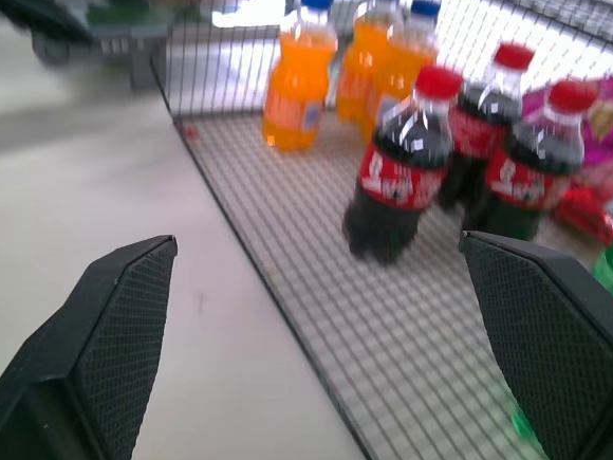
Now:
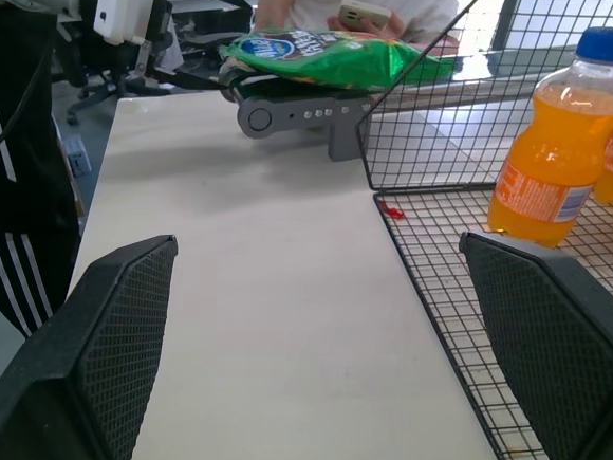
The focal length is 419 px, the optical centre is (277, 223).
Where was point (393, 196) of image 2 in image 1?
[190, 121]
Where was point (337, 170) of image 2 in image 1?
[140, 101]
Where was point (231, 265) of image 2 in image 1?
[47, 184]
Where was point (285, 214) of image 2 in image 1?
[94, 139]
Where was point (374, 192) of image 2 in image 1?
[173, 119]
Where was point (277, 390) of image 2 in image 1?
hidden
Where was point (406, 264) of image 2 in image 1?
[201, 171]
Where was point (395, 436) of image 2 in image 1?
[195, 280]
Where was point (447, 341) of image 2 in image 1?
[232, 218]
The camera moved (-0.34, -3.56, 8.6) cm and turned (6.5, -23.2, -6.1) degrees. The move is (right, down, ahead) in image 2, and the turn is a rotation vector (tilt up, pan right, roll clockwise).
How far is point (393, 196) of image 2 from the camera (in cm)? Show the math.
Match in image 1: (190, 121)
Lens distortion: small
Without the rotation = (190, 121) rotated by (-6.5, 23.2, 6.1) degrees = (371, 171)
Shift in y = 171 - 196 = -25 px
Pixels from centre = 171 - 223 = -52 px
Depth = (focal length * move down - pixels from centre * move ahead) / shift = (419 * (-3.56) - (-52) * 8.6) / (-25) = (-1491.64 - (-447.2)) / (-25) = -1044.44 / (-25) = 41.8 cm
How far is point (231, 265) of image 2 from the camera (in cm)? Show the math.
Match in image 1: (47, 184)
Lens distortion: small
Without the rotation = (47, 184) rotated by (-6.5, 23.2, 6.1) degrees = (239, 221)
Shift in y = 221 - 265 = -44 px
Pixels from centre = 221 - 223 = -2 px
Depth = (focal length * move down - pixels from centre * move ahead) / shift = (419 * (-3.56) - (-2) * 8.6) / (-44) = (-1491.64 - (-17.2)) / (-44) = -1474.44 / (-44) = 33.5 cm
